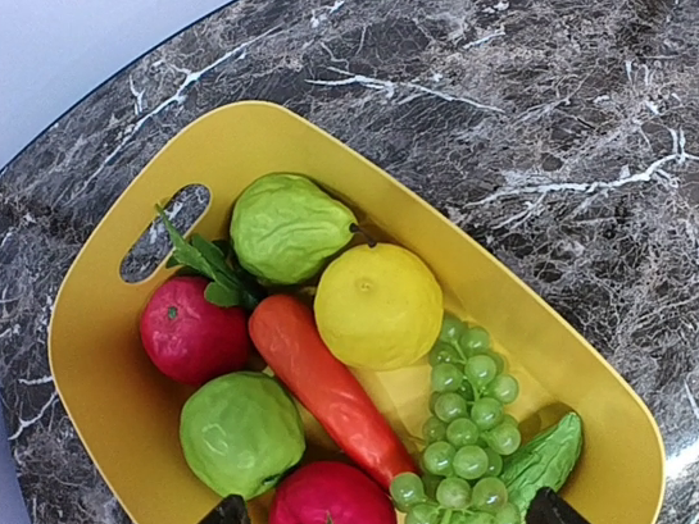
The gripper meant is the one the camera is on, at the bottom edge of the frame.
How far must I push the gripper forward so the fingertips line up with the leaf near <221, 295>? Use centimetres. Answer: 16.2 cm
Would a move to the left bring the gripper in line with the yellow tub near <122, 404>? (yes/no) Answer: yes
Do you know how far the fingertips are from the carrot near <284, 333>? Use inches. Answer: 7.1 in
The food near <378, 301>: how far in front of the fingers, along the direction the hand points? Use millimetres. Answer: 142 mm
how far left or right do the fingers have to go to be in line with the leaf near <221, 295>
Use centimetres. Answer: 9.7 cm left
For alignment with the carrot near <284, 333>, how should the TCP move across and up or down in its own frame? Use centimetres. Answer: 6.2 cm left, 4.7 cm down
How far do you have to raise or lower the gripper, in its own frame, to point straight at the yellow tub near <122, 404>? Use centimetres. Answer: 7.7 cm down
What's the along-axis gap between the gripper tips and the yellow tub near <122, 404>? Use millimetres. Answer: 121 mm
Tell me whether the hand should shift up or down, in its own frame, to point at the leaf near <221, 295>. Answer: down
